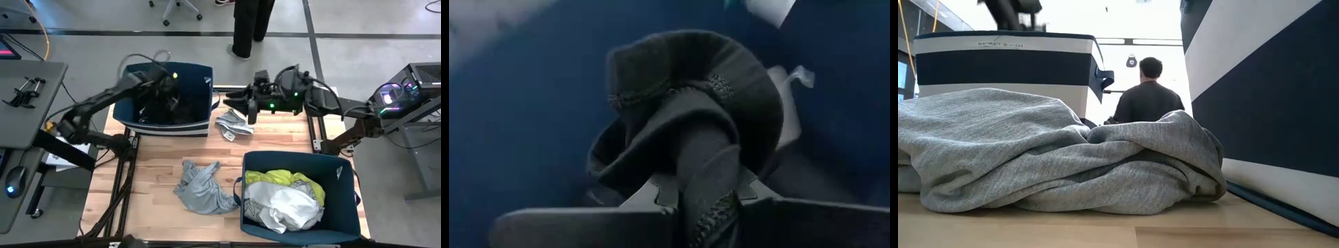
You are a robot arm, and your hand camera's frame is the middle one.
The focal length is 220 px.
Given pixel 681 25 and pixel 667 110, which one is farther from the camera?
pixel 681 25

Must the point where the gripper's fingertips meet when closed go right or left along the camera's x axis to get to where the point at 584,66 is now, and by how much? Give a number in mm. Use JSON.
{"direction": "left", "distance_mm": 85}

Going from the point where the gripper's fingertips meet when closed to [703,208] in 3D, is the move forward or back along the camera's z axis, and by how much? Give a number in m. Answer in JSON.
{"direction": "back", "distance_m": 0.047}

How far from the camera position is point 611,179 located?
10.7cm

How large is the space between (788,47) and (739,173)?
0.190 m

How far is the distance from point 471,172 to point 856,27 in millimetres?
318

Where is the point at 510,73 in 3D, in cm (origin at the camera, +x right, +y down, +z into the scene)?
(-11.7, -3.8, 16.1)

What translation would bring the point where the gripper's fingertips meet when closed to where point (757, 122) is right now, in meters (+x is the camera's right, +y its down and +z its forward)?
(0.028, -0.021, -0.012)

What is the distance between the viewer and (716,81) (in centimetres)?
9.5

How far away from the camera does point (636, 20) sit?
20.0 cm

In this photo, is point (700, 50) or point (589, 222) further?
point (700, 50)

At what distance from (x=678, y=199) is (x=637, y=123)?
4.9 centimetres

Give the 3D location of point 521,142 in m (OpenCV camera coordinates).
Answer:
(-0.130, 0.014, 0.192)

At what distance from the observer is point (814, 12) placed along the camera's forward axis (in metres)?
0.178

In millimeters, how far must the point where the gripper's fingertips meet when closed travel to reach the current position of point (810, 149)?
215

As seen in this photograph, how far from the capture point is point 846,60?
0.606 ft

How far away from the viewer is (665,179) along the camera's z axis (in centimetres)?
7.6

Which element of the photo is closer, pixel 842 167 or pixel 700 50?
pixel 700 50

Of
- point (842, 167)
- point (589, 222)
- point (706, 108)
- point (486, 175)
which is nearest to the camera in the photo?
point (589, 222)

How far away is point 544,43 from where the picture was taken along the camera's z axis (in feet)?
0.544

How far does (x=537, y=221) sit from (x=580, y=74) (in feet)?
0.593

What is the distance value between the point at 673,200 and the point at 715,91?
5.2cm

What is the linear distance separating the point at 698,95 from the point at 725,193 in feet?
0.143

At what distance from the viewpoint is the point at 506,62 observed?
15.7 cm

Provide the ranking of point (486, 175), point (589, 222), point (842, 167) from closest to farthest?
point (589, 222)
point (486, 175)
point (842, 167)

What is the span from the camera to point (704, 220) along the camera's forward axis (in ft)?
0.198

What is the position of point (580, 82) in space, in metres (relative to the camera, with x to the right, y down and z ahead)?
(-0.081, -0.039, 0.198)
